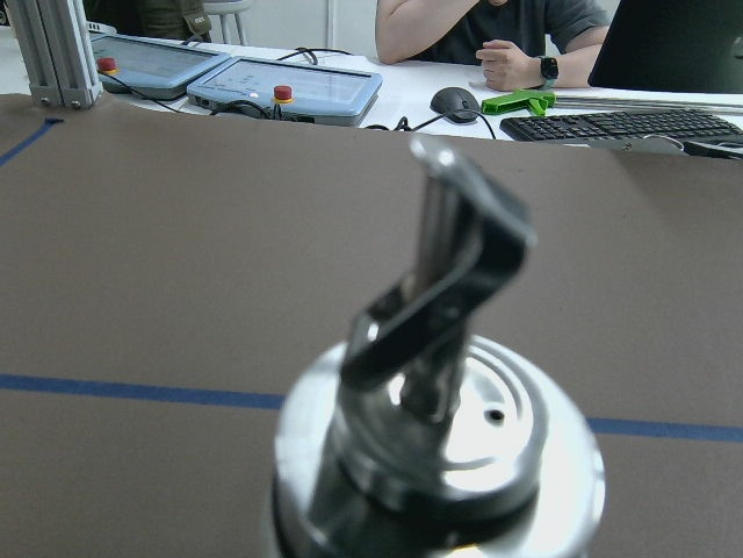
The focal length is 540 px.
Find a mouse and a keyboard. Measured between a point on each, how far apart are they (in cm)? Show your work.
Mouse: pixel (457, 101), depth ≈ 94.9 cm
Keyboard: pixel (628, 124), depth ≈ 93.3 cm
Offset across the image ≈ 29.8 cm
Depth offset = 94.9 - 93.3 = 1.6 cm
Distance = sqrt(offset across the image^2 + depth offset^2) = sqrt(29.8^2 + 1.6^2) = 29.8 cm
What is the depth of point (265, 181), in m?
0.50
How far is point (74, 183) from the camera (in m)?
0.47
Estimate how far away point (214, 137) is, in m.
0.57
